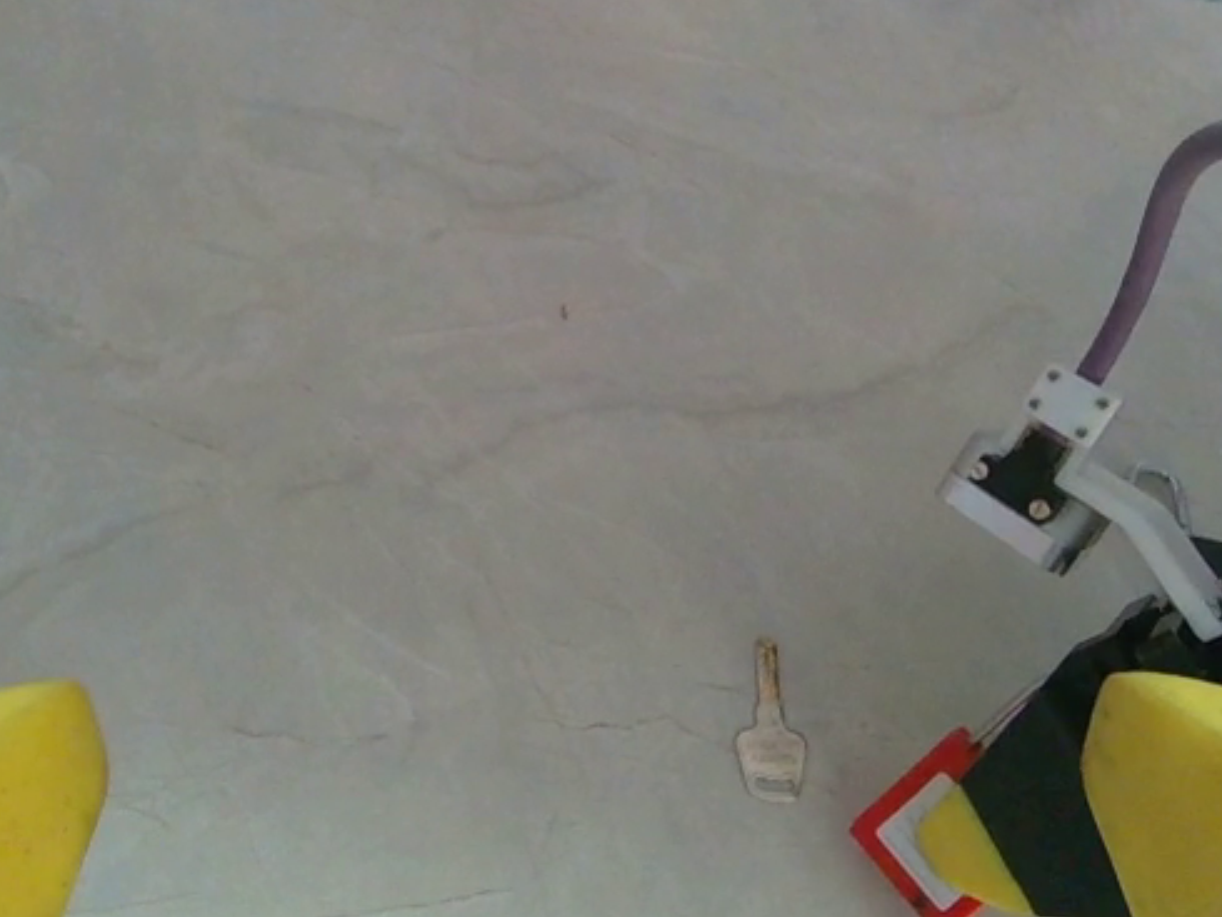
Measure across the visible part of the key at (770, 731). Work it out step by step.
Physical span ≈ 5.2 cm
Edges: (770, 640), (770, 800)
Span in the image = 800 - 640 = 160 px
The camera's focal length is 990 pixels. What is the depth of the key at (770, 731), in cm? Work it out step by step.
Distance from the camera = focal length · physical span / span in the image = 990 · 5.2 / 160 = 32.2 cm
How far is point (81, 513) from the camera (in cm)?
33.2
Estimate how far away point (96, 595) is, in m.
0.32
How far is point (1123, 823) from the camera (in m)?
0.09
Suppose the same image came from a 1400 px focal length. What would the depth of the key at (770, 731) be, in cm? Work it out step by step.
Distance from the camera = focal length · physical span / span in the image = 1400 · 5.2 / 160 = 45.5 cm
